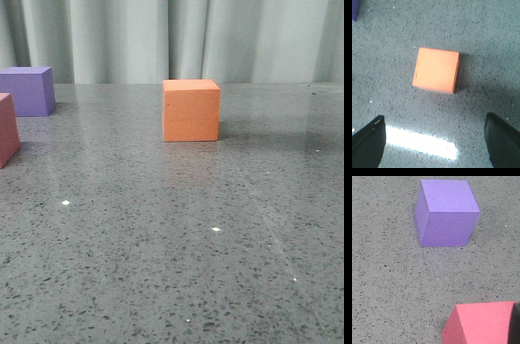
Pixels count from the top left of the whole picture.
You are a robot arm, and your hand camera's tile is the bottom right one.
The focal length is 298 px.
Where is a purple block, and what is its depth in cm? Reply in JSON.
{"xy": [446, 212], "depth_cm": 34.0}
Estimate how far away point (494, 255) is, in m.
0.39
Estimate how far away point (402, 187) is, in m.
0.46
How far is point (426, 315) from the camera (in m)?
0.32
